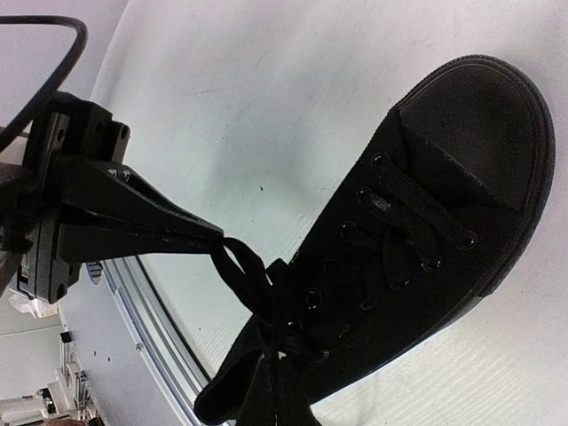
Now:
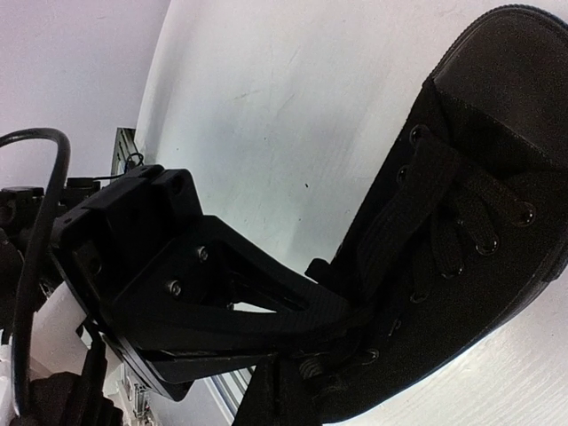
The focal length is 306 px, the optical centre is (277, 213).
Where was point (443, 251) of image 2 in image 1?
[393, 266]
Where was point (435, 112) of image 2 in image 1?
[397, 143]
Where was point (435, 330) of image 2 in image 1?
[381, 333]
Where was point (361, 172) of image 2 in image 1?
[316, 182]
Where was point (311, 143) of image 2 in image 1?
[269, 148]
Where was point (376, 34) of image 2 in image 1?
[346, 52]
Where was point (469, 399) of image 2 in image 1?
[409, 393]
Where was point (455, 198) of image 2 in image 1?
[407, 222]
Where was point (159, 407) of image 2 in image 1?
[101, 397]
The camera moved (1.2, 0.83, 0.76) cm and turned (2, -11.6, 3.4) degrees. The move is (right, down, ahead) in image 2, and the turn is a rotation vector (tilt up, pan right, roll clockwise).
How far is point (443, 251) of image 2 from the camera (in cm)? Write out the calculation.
In image 1: (393, 266)
Lens distortion: too large to triangulate
Depth by eye ≈ 9.3 cm
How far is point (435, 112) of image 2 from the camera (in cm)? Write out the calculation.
In image 1: (397, 143)
Lens distortion: too large to triangulate
Depth by eye ≈ 9.6 cm
